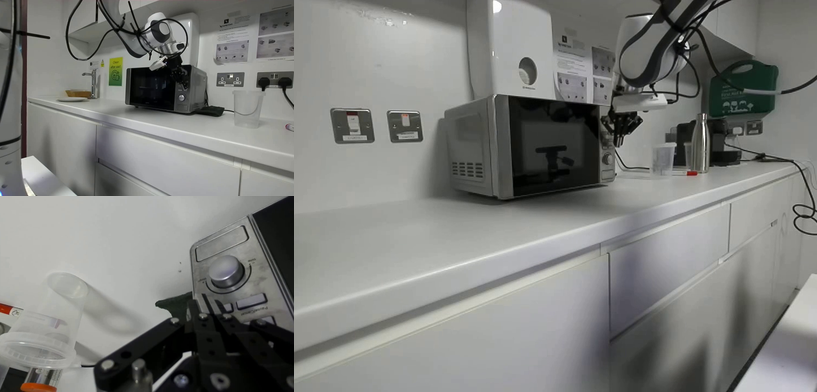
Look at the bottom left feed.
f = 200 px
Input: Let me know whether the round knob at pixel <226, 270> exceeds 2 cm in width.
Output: Yes
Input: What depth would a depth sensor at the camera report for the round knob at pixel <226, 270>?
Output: 18.3 cm
